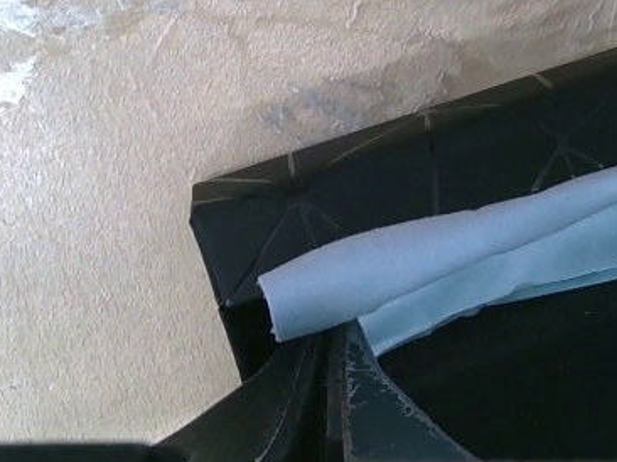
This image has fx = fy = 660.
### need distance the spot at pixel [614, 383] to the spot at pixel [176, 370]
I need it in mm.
111

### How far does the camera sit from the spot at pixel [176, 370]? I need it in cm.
15.7

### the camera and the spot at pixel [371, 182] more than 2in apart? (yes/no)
yes

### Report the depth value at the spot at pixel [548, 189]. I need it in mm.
127

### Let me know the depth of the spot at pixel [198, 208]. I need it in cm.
13.5

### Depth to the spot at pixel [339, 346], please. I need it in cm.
12.0

